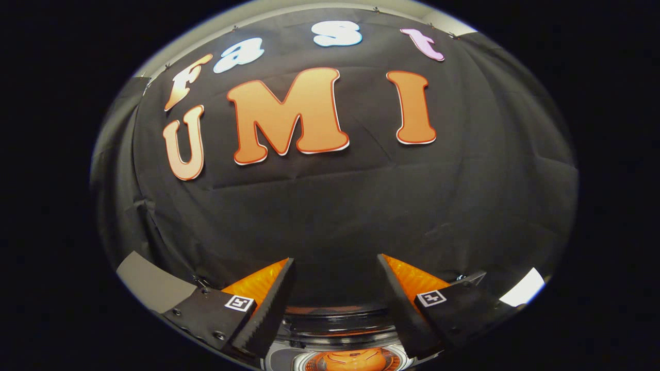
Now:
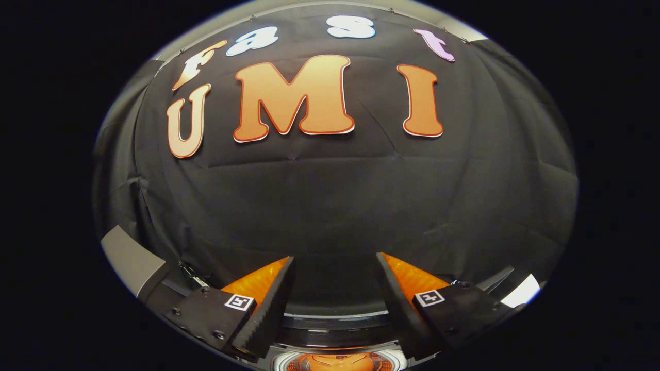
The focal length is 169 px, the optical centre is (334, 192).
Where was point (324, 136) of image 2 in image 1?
[321, 154]
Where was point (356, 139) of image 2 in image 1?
[352, 154]
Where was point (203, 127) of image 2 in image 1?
[203, 150]
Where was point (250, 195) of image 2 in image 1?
[257, 212]
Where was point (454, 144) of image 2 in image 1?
[447, 147]
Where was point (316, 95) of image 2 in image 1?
[309, 113]
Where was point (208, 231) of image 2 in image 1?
[219, 246]
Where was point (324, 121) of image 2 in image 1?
[320, 139]
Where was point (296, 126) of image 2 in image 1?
[293, 146]
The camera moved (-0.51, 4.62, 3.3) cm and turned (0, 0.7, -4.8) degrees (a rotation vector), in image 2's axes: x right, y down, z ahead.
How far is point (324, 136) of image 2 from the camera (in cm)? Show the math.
In image 1: (321, 154)
Lens distortion: too large to triangulate
Estimated depth: about 45.0 cm
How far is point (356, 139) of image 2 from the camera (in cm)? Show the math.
In image 1: (352, 154)
Lens distortion: too large to triangulate
Estimated depth: about 45.7 cm
